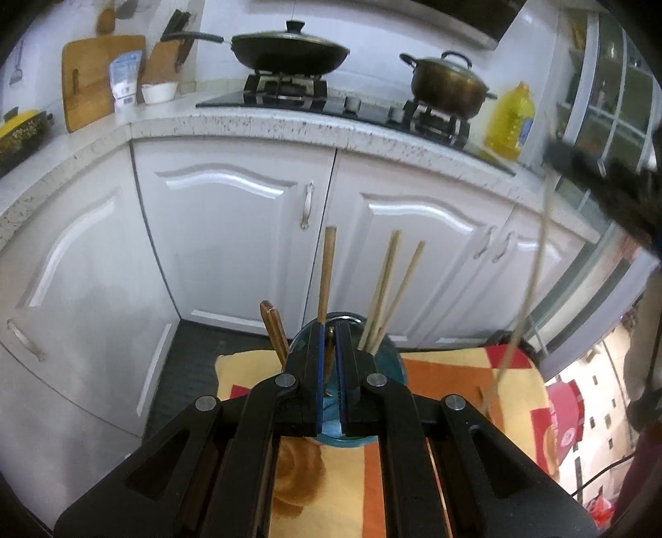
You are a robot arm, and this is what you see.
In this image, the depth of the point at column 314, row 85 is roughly 56.8 cm.
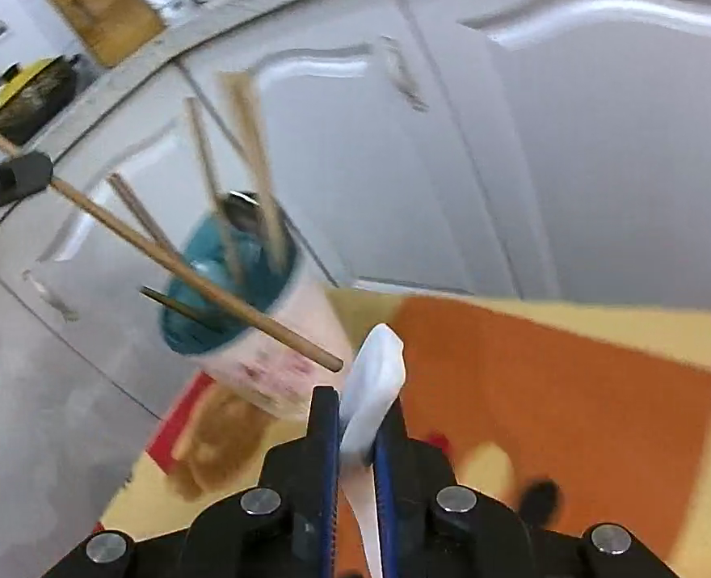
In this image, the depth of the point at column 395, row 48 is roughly 54.7 cm.
